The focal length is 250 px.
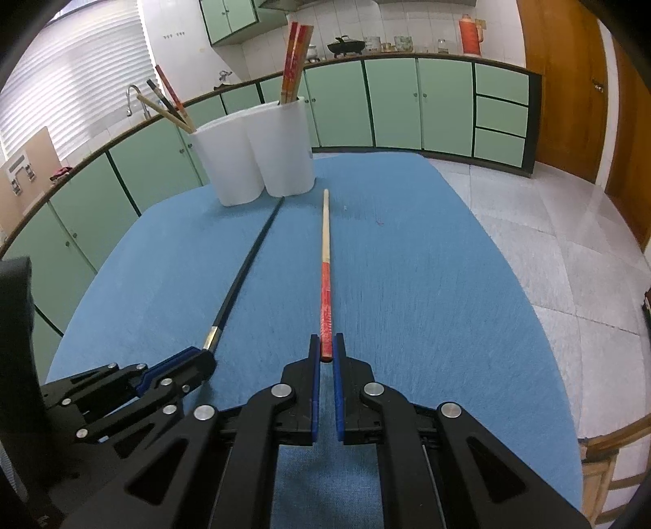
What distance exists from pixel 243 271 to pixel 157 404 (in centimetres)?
14.8

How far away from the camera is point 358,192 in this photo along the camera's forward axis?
0.287m

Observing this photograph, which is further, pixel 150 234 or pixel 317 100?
pixel 317 100

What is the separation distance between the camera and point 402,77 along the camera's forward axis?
3.827ft

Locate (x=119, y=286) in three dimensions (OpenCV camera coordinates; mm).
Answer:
(-285, 14, 259)

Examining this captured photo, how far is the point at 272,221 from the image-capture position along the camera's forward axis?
27.4cm

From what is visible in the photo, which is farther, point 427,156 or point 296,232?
point 427,156

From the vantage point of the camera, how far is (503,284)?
16.0cm

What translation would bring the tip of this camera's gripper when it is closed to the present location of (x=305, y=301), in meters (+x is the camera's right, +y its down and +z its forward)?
(-0.016, -0.018, 0.056)

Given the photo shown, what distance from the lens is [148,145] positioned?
3.406 ft

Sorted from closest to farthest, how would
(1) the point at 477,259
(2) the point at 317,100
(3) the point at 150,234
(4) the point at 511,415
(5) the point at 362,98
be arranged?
1. (4) the point at 511,415
2. (1) the point at 477,259
3. (3) the point at 150,234
4. (5) the point at 362,98
5. (2) the point at 317,100

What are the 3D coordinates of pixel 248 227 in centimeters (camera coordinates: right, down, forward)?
(-8.9, -5.7, 27.6)

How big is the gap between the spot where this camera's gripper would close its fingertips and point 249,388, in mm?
62

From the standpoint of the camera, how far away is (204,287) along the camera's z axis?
0.719ft

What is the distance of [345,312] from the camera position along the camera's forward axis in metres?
0.172

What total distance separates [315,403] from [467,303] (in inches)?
5.30

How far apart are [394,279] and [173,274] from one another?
0.231 m

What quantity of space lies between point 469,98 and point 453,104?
0.126 meters

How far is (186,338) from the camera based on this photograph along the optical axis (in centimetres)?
17.9

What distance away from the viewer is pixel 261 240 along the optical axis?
251 millimetres

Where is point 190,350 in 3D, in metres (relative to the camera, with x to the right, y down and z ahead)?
(-0.092, 0.051, 0.148)

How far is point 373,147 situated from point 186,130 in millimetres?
1721

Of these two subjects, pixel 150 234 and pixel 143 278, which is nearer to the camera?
pixel 143 278

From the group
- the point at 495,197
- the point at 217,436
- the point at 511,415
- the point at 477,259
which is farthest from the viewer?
the point at 495,197

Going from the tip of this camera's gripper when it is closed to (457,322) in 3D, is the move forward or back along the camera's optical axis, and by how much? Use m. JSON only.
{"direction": "forward", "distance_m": 0.019}

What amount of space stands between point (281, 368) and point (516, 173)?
188.1 cm

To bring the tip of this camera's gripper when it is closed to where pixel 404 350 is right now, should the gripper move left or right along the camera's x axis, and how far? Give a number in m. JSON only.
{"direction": "right", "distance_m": 0.048}
